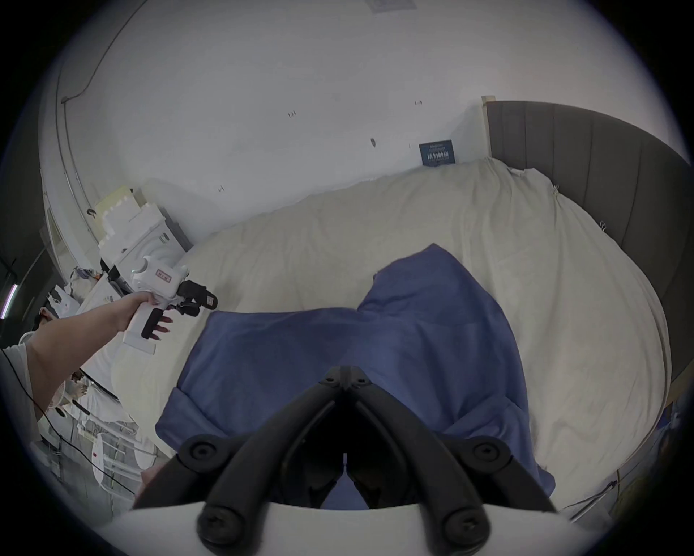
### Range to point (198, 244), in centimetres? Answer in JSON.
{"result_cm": 118.6}

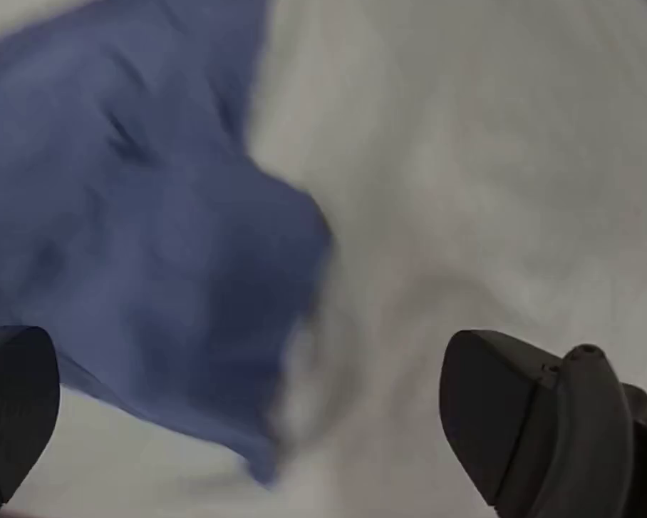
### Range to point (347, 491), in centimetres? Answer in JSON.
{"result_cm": 20.9}

